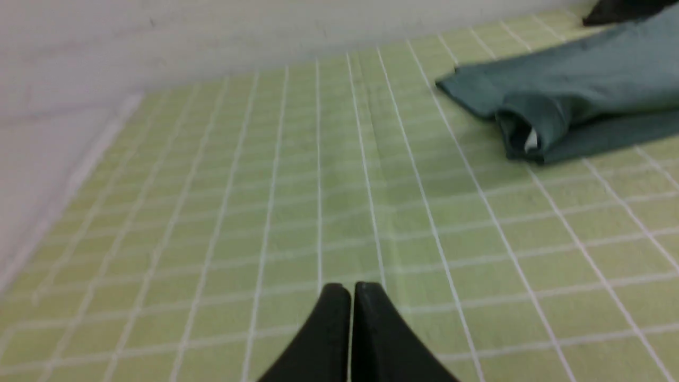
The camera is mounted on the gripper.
> Estimate the camera's range to the point at [286, 42]. Answer in m.
0.721 m
> How far is the point at [79, 307] from me, looking through this camera? Answer in m.
0.382 m
> Find the distance between the point at [480, 236] and the camera. Answer in m.
0.369 m
> Which one is closer to the lens, the point at [99, 301] or the point at [462, 41], in this image?
the point at [99, 301]
> Depth estimate for the point at [166, 176], please. Answer in m.
0.534 m
> depth from camera for the point at [167, 231]
Answer in m.
0.447 m
